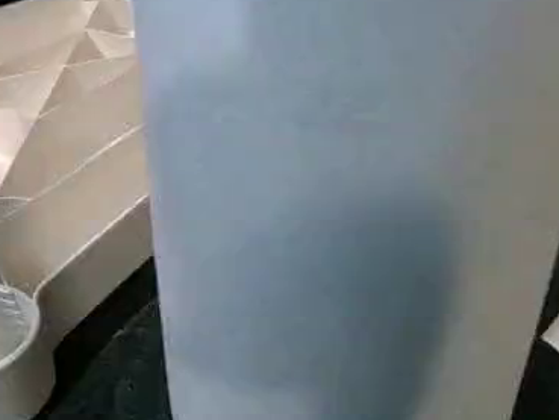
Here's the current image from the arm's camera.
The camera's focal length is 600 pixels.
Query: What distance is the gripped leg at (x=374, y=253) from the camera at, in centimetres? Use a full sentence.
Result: From where the picture was taken, the gripped leg at (x=374, y=253) is about 4.9 cm away.
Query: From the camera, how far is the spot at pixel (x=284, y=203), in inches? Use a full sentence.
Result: The estimated depth of the spot at pixel (x=284, y=203) from the camera is 1.9 in.
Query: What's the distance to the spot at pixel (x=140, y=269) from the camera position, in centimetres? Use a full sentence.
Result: From the viewpoint of this photo, the spot at pixel (x=140, y=269) is 29.2 cm away.
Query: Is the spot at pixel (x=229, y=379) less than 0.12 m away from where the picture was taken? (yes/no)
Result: Yes.
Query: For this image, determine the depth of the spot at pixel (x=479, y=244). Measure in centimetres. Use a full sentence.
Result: Along the camera's viewing axis, the spot at pixel (x=479, y=244) is 5.1 cm out.
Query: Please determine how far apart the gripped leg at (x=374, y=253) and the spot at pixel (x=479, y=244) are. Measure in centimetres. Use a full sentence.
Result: Between the gripped leg at (x=374, y=253) and the spot at pixel (x=479, y=244), the distance is 0.9 cm.
